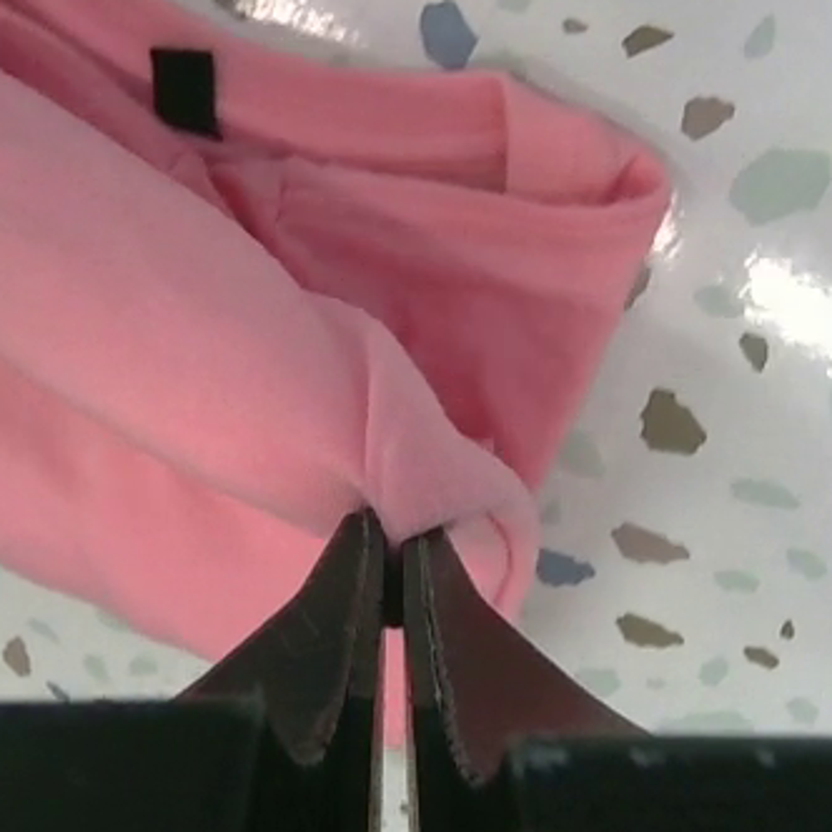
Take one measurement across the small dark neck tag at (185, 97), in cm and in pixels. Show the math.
Physical size ≈ 1.8 cm
Opposite edges: (183, 52), (187, 132)
Apparent size = √((187 − 183)² + (132 − 52)²) = 80 px
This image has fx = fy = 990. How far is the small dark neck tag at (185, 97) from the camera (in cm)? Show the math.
Depth = focal length × physical size ÷ apparent size = 990 × 1.8 ÷ 80 = 22.3 cm
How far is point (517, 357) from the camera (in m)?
0.23
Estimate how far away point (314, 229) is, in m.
0.23
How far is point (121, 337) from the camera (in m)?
0.17
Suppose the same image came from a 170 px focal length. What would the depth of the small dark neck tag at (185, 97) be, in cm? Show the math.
Depth = focal length × physical size ÷ apparent size = 170 × 1.8 ÷ 80 = 3.8 cm
